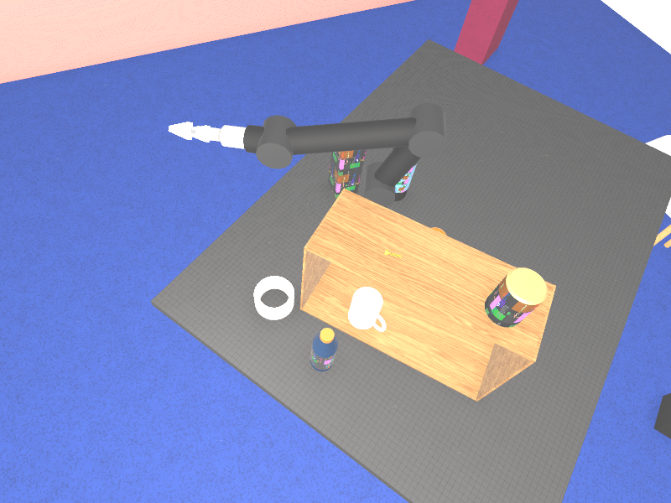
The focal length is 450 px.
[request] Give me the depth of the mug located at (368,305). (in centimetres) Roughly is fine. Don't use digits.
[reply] One hundred nineteen centimetres
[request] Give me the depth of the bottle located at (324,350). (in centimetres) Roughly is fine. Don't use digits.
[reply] Ninety-eight centimetres
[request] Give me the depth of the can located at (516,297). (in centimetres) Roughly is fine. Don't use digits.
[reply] Seventy-eight centimetres
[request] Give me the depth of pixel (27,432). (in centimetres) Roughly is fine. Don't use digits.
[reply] One hundred seventy-two centimetres
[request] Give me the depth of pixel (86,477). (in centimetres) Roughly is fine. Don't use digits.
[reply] One hundred sixty-six centimetres
